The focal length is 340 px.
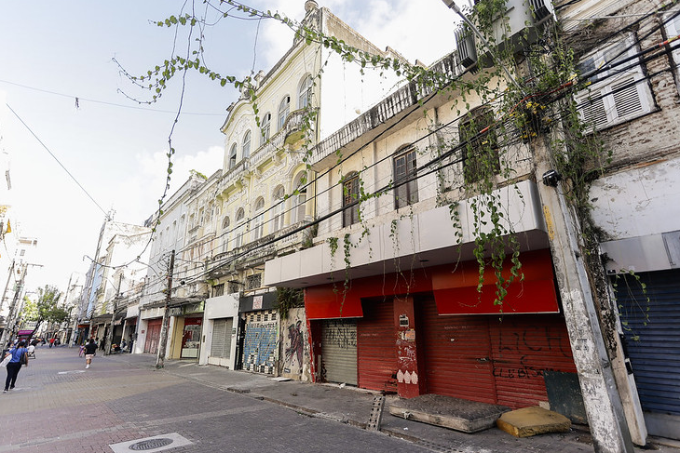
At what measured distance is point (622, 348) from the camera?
5.77m

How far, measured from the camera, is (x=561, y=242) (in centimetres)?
502

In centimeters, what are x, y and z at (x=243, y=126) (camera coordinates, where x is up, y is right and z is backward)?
(668, -643, -2249)

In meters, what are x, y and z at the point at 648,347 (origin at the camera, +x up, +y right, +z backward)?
(-2.10, 5.37, -5.74)

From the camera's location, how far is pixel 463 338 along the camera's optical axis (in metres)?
8.72

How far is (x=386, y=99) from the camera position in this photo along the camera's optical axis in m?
10.7

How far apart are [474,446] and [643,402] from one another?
300 centimetres

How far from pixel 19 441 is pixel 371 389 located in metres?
8.38

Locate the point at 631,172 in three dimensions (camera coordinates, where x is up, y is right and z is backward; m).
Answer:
(1.01, 5.39, -6.09)

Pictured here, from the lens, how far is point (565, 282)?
16.0 feet

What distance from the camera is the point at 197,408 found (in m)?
8.96

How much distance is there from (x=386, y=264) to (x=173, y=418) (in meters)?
6.28

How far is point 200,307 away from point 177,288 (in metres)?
4.24

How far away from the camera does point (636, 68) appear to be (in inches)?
258

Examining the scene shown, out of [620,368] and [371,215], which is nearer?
[620,368]

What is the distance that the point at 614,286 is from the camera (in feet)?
20.0

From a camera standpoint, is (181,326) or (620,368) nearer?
(620,368)

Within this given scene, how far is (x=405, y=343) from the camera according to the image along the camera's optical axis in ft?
31.7

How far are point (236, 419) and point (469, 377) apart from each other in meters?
5.71

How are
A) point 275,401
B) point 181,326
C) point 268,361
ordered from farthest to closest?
point 181,326, point 268,361, point 275,401

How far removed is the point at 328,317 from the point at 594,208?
8.58m

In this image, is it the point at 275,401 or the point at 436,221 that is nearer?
the point at 436,221

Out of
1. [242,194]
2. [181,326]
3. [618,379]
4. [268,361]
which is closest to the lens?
[618,379]
